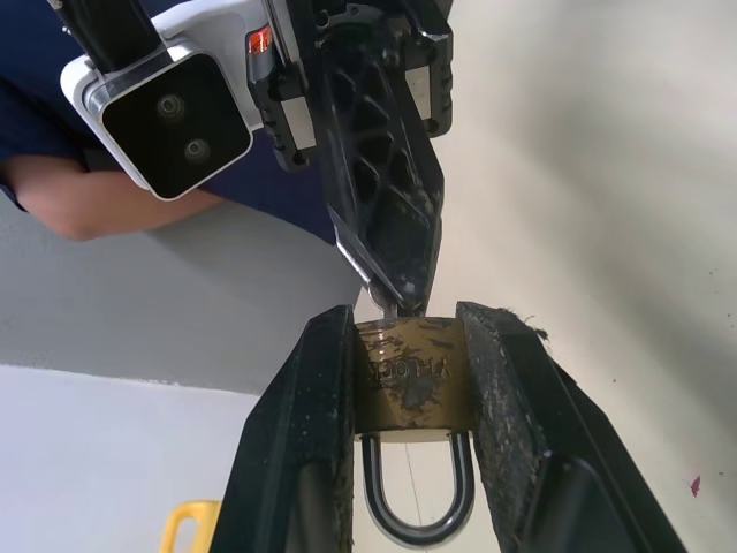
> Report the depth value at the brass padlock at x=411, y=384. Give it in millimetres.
88
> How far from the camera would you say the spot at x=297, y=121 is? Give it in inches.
5.5
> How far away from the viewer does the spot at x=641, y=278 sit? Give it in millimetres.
191
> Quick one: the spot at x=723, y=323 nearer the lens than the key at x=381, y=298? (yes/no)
no
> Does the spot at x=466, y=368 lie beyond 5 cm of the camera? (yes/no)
yes
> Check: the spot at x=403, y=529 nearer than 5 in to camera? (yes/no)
yes
